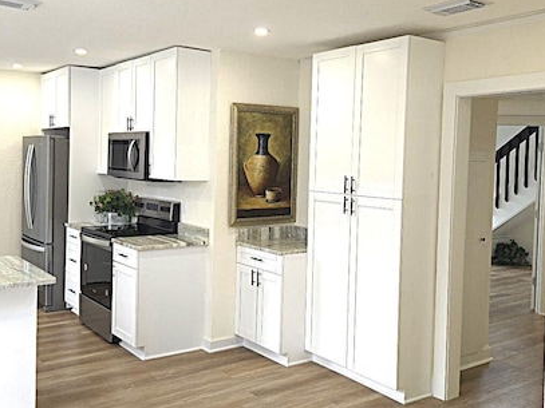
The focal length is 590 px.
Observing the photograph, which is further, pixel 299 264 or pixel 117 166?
pixel 117 166

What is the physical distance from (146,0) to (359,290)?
237 cm

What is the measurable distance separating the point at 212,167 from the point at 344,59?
1374 mm

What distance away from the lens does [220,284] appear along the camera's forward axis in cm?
487

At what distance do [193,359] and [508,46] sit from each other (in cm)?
318

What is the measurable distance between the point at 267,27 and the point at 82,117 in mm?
2684

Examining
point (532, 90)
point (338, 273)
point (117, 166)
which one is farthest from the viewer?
point (117, 166)

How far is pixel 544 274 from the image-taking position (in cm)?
641

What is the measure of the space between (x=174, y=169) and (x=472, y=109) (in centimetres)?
228

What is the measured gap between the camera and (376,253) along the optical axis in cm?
401

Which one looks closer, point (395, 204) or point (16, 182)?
point (395, 204)

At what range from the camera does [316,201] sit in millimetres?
4475

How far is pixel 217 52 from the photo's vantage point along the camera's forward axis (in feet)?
15.3

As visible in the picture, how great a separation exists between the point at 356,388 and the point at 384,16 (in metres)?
2.50

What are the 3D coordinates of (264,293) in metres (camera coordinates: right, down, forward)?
(-0.07, 0.70, 4.67)

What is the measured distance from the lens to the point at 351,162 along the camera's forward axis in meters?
4.16

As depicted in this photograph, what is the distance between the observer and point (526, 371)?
469 centimetres

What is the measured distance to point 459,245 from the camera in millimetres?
4037

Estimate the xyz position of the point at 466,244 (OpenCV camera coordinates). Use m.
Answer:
(1.50, 0.31, 4.65)

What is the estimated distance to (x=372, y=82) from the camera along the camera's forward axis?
3.97 metres

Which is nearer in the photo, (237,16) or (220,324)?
(237,16)

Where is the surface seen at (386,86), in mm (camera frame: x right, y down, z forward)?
(746, -776, 3880)

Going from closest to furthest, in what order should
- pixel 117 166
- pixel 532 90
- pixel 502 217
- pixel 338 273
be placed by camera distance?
pixel 532 90 < pixel 338 273 < pixel 117 166 < pixel 502 217
